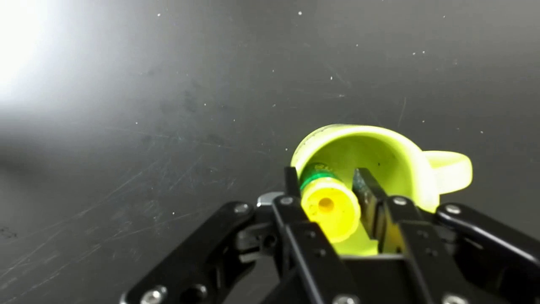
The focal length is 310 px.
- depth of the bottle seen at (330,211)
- 6.3 in
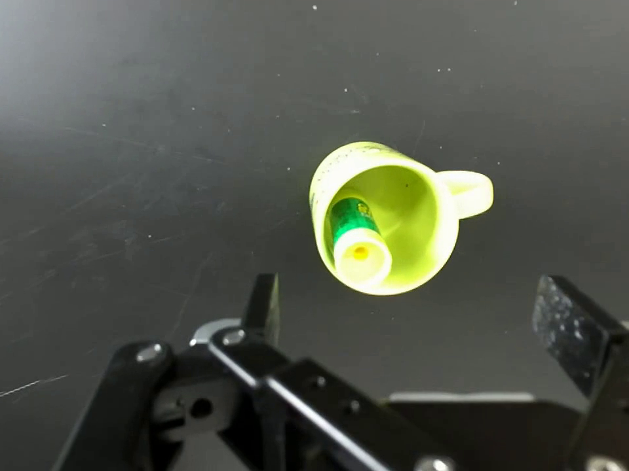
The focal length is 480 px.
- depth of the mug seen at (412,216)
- 14.2 in
